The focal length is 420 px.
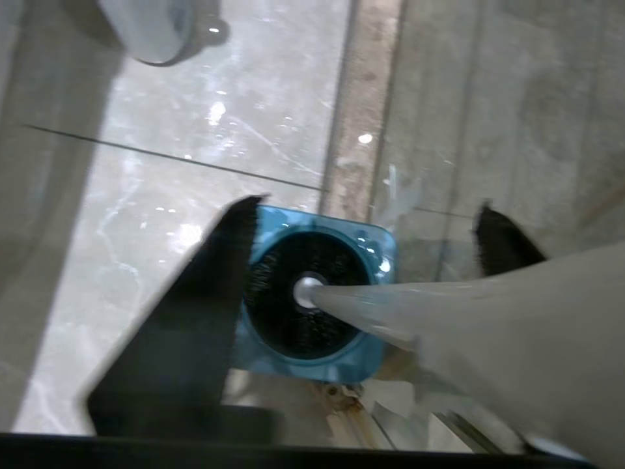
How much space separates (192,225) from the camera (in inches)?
16.81

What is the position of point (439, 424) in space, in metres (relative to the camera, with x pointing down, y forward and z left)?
(0.091, 0.196, -0.061)

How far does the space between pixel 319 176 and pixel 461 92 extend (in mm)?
173

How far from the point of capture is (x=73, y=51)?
0.426 metres

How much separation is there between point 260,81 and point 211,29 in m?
0.075

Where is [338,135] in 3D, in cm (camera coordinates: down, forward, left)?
(-9.8, 40.8, -2.6)

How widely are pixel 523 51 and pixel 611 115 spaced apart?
0.446ft

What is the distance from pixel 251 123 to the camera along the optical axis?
44.1cm

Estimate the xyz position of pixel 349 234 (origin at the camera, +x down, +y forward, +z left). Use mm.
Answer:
(-1, 265, -24)

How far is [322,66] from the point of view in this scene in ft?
1.482

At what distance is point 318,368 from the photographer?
0.849 feet

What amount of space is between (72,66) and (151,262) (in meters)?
0.214

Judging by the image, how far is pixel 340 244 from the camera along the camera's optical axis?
0.264 metres

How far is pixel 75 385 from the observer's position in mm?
403

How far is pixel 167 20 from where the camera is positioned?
14.72 inches

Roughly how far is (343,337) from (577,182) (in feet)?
1.200

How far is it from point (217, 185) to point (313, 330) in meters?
0.226

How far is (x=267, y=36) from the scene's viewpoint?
449 millimetres
